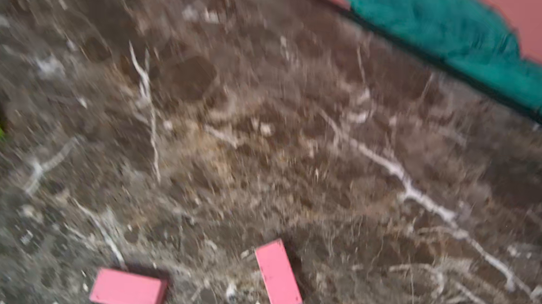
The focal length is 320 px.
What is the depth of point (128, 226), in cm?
32.6
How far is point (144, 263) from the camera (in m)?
0.32
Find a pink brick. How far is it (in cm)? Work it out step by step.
Position in the image: (125, 291)
Endpoints: (94, 284), (162, 298)
Size in pixels = sqrt((162 - 94)^2 + (298 - 284)^2) = 69 px
Physical size ≈ 6.4 cm
Distance from the camera = focal length * physical size / size in pixels = 320 * 6.4 / 69 = 29.7 cm
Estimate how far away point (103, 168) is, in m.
0.34
